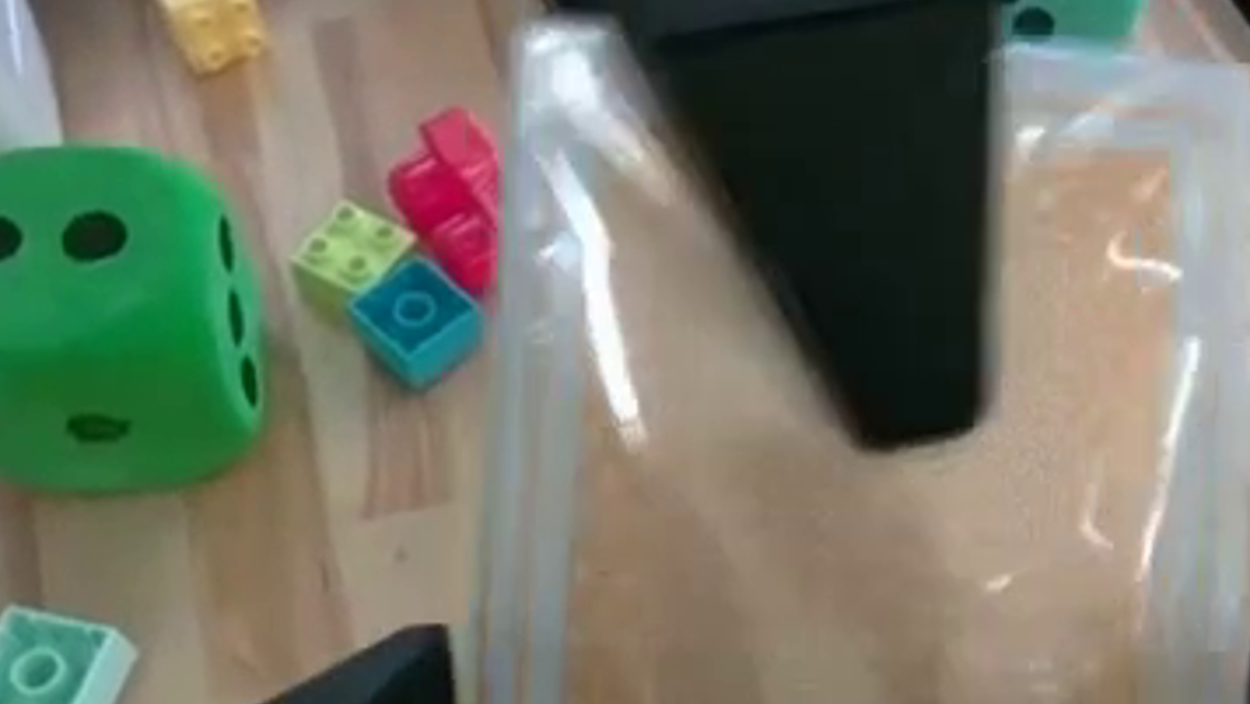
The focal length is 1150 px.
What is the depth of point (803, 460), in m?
0.094
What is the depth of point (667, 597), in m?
0.094
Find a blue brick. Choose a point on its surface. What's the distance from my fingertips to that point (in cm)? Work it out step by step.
Where the fingertips would meet: at (888, 688), depth ≈ 10.9 cm
Blue brick: at (414, 316), depth ≈ 39.3 cm
Forward = object depth − fingertip depth = 39.3 − 10.9 = 28.4 cm
Right of the fingertips ≈ -13.5 cm
Down from the fingertips ≈ -7.9 cm
Total distance = √(forward² + right² + down²) = √(28.4² + (-13.5)² + (-7.9)²) = 32.4 cm
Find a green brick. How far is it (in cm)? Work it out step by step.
Position in the image: (351, 250)
Edges: (306, 295), (383, 219)
Apparent span = √((383 − 306)² + (295 − 219)²) = 108 px
Actual span ≈ 3.8 cm
Depth = focal length × actual span / apparent span = 1150 × 3.8 / 108 = 40.5 cm
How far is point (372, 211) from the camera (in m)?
0.432
